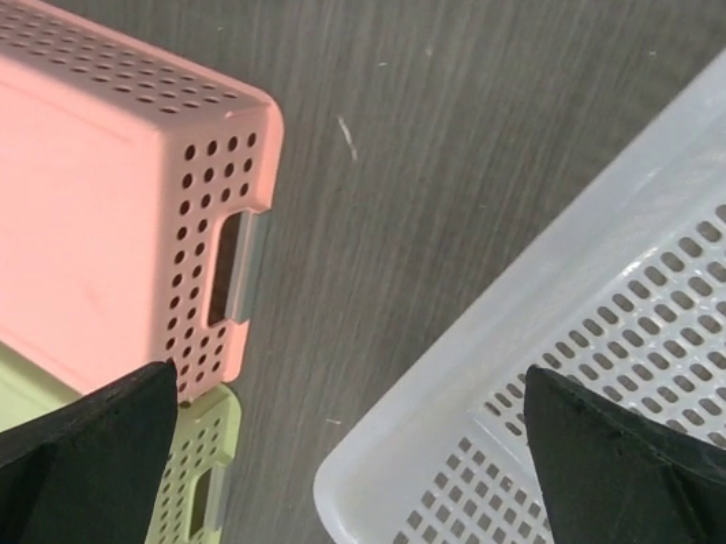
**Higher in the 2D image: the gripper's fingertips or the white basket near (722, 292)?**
the white basket near (722, 292)

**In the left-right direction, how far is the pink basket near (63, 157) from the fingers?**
left 14.6 cm

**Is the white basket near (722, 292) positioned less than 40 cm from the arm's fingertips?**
yes

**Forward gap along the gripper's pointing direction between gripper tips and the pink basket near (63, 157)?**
16.4 cm

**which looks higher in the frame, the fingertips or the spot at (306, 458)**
the fingertips

